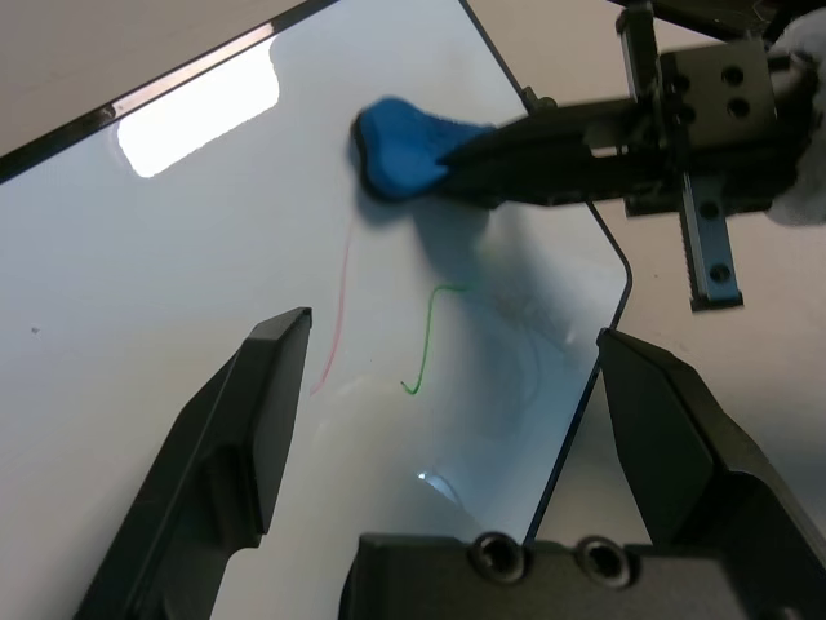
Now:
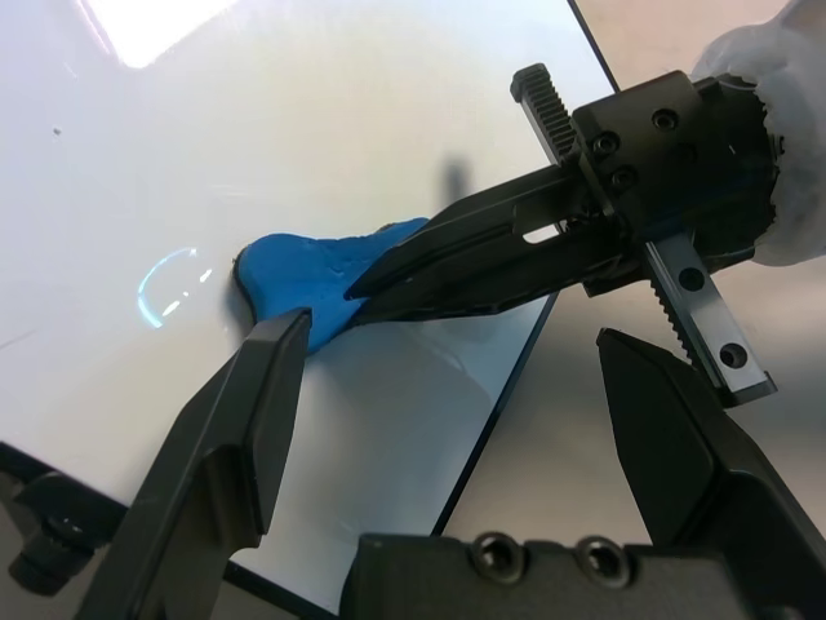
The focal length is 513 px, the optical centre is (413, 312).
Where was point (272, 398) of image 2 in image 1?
on the gripper
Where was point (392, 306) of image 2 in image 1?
moved
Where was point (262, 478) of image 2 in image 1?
on the gripper
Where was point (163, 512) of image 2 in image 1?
on the gripper
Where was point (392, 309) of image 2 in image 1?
moved
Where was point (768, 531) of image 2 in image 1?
on the gripper
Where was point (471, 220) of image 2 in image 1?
moved
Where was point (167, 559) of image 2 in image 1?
on the gripper
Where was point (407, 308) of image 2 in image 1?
moved
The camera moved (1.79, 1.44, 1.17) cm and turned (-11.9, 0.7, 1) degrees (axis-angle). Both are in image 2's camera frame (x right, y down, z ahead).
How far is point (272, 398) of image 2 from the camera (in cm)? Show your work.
In image 1: it moves with the camera, so can't triangulate
Depth ≈ 8.9 cm
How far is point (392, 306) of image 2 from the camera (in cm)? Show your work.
In image 1: it moved, so can't triangulate
Depth ≈ 16.9 cm
